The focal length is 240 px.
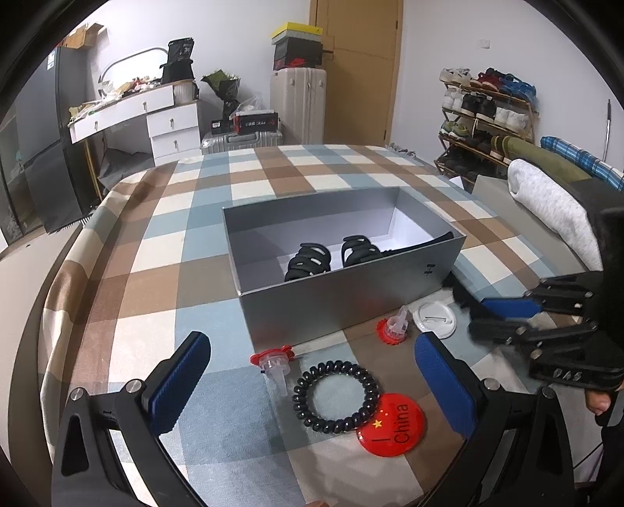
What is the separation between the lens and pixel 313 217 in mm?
216

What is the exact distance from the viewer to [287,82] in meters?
1.159

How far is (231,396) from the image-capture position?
0.132m

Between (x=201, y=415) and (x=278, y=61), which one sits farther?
(x=278, y=61)

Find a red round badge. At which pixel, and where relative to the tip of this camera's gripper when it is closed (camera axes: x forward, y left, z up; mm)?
[392, 423], offset (-15, -48, -59)

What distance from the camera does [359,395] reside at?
0.138 metres

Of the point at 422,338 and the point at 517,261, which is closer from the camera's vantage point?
the point at 422,338

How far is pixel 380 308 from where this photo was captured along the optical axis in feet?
0.586

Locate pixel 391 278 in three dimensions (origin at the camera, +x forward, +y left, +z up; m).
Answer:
(0.158, -0.054, -0.008)

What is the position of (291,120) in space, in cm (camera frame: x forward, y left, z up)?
(134.3, 13.3, 93.9)

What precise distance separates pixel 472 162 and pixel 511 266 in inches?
58.83

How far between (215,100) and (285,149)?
4.845ft

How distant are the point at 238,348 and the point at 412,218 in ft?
0.670

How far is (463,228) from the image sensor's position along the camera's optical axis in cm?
31.2

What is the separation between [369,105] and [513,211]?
208.7 cm

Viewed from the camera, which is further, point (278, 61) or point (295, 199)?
point (278, 61)

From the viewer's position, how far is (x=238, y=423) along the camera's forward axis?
119 millimetres

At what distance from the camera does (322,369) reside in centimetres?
14.5

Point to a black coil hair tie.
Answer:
(335, 392)
